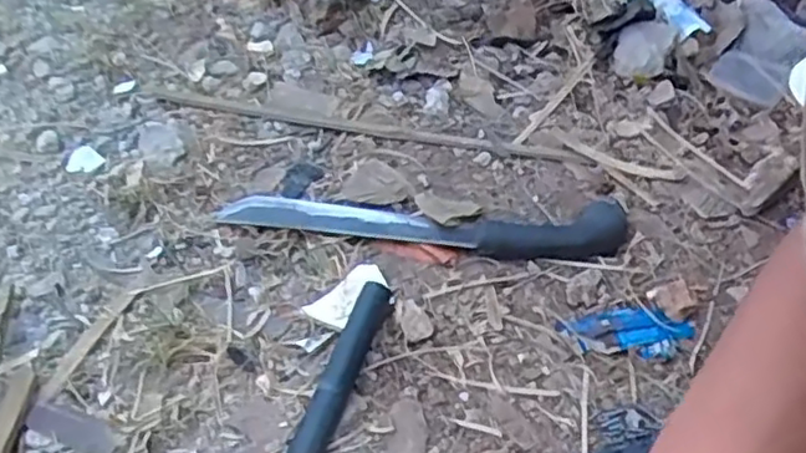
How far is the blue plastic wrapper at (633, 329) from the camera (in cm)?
65.6
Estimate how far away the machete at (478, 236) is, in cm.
74.0
